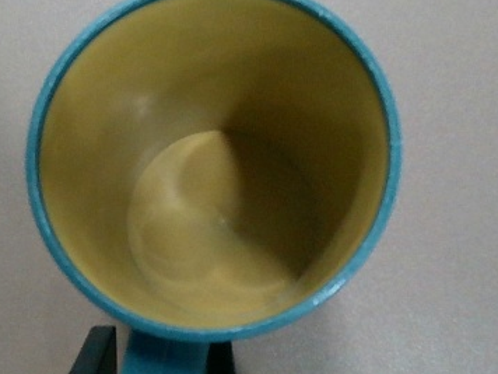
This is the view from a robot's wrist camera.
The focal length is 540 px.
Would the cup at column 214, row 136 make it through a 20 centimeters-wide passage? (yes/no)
Yes
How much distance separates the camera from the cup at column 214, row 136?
Approximately 21.3 centimeters
